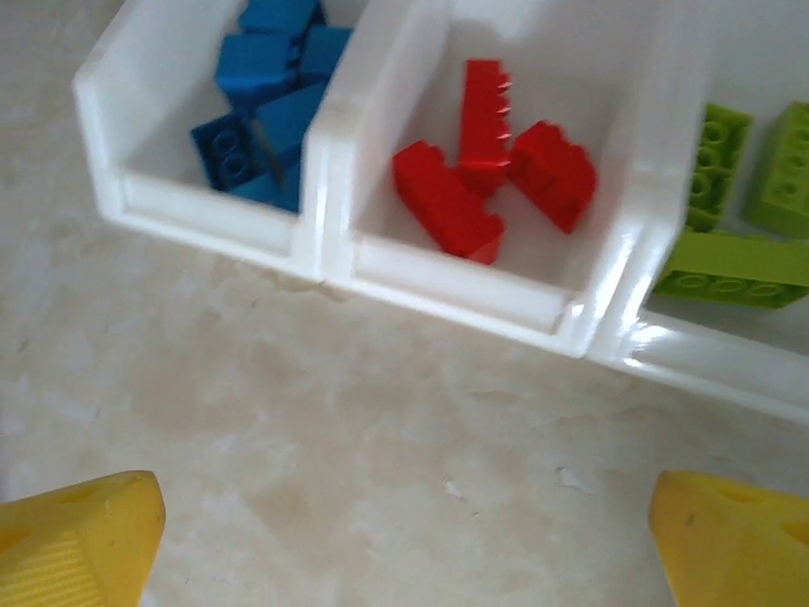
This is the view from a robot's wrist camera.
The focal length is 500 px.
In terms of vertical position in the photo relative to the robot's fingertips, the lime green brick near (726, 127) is further up.
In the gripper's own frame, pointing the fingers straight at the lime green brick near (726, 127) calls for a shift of 16.2 centimetres to the right and 4.7 centimetres up.
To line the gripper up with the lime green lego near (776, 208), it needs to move 17.8 centimetres to the right.
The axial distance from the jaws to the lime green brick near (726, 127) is 19.4 centimetres.
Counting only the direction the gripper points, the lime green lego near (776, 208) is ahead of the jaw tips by 16.3 centimetres.
